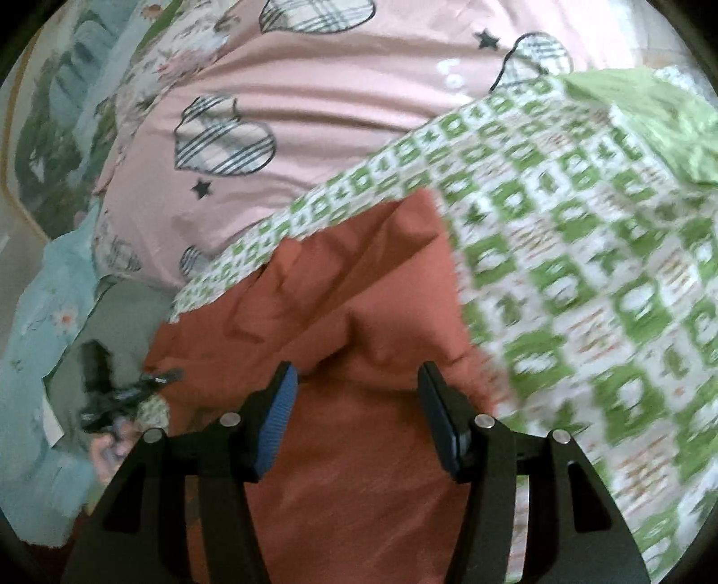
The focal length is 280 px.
Input: How far away from the viewer does the green quilt at <560, 251> sit in cm?
Output: 15.7
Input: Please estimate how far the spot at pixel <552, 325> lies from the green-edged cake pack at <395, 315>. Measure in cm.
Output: green-edged cake pack not visible
Input: depth of the spot at pixel <222, 178>
Measure in cm.
Output: 42.3
